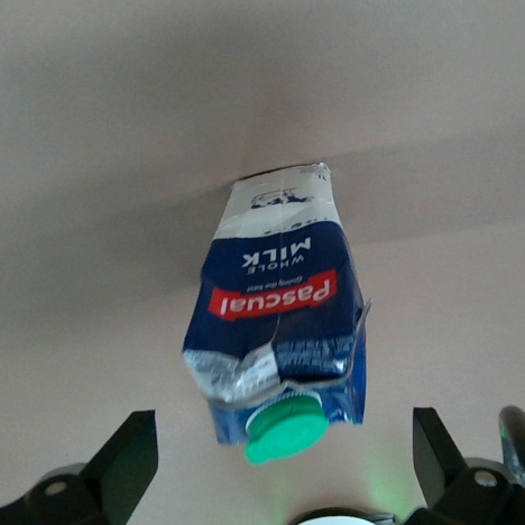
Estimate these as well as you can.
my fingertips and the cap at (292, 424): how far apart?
0.5 cm
